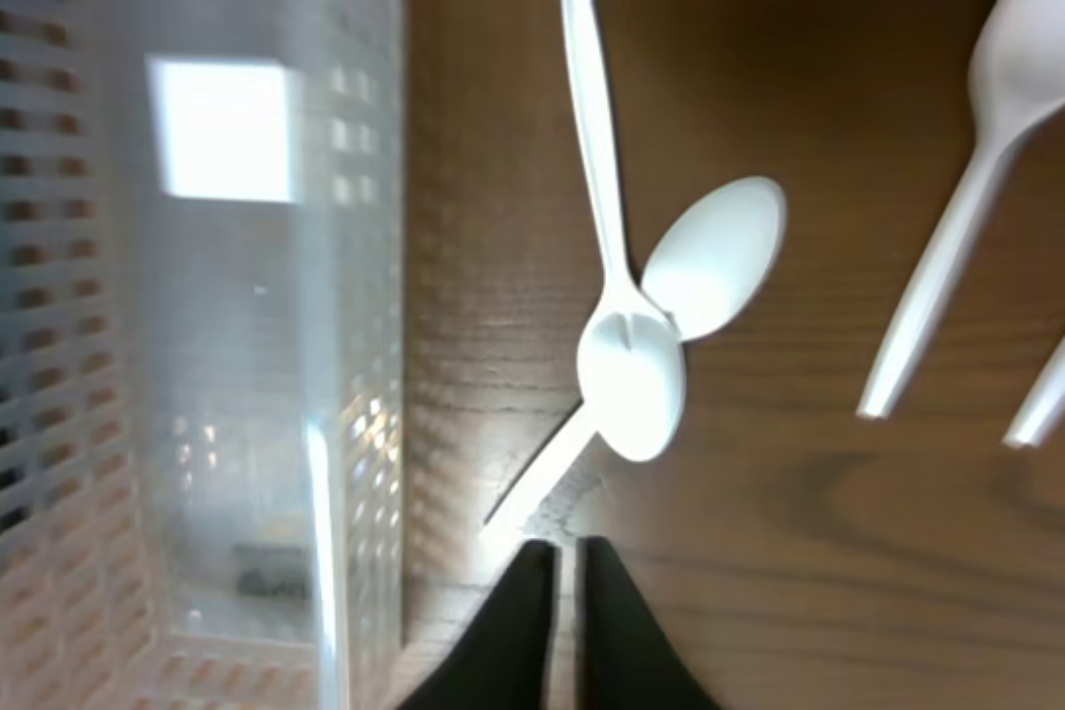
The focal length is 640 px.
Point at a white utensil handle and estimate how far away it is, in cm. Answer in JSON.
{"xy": [939, 269], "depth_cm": 22.1}
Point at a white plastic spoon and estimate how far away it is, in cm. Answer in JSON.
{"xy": [712, 259], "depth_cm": 22.5}
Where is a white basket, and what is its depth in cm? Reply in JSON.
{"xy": [172, 326], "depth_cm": 23.9}
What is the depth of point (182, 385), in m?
0.245
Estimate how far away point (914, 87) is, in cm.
20.8
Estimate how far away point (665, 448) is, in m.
0.245
